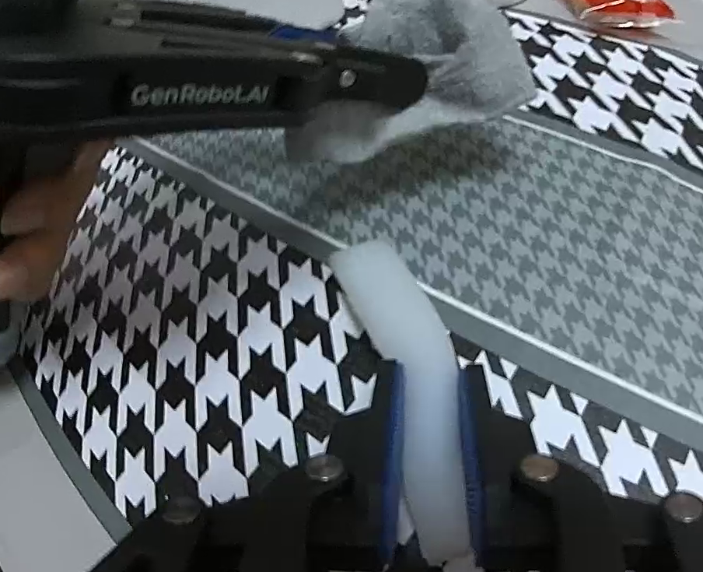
Input: Measure the straight-line distance from the white foam strip located at (406, 323) to the point at (365, 37).
Output: They're about 10.2 centimeters apart.
Input: What is the distance between the camera and the houndstooth-patterned table mat located at (662, 268)?
Output: Maybe 14.5 centimeters.
Input: Camera-wise, the point at (414, 187) or the white foam strip located at (406, 323), which is closer?
Output: It's the white foam strip located at (406, 323).
Input: In this picture, how far from the camera is the point at (365, 37)?
Output: The camera is 15.6 centimeters from the point at (365, 37).
Input: Distance of the point at (75, 556) from the lens?
Output: Somewhere near 12.5 centimeters.
Input: Distance, the houndstooth-patterned table mat located at (662, 268) to the point at (128, 351)?
Output: It comes to 20.3 centimeters.
Input: Of the point at (571, 500) and the point at (128, 351), which sits deeper in the scene?
Output: The point at (128, 351) is the farther one.
